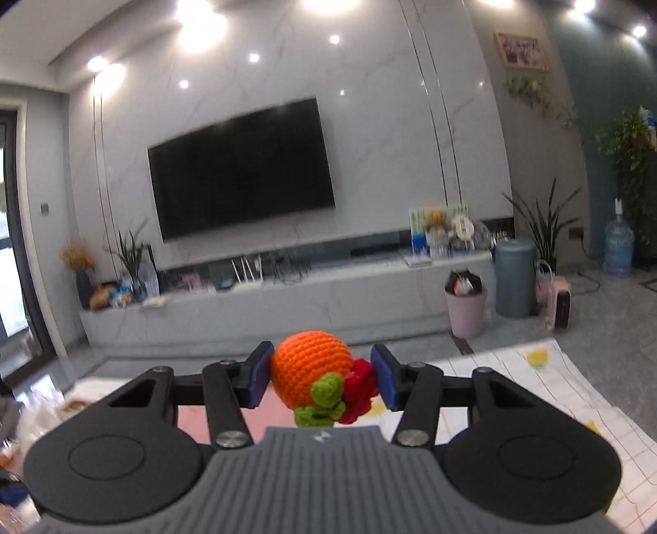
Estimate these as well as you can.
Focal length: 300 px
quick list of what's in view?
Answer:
A wall-mounted TV, a low ledge, potted plants, bins, a water bottle, a patterned mat and a crocheted item near the gripper.
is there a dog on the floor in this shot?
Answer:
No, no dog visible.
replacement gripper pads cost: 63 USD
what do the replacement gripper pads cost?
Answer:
The replacement gripper pads cost 63 USD.
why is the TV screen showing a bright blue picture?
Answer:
It isn't, the TV screen is black and looks switched off.
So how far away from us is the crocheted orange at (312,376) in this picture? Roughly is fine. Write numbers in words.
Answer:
twelve centimetres
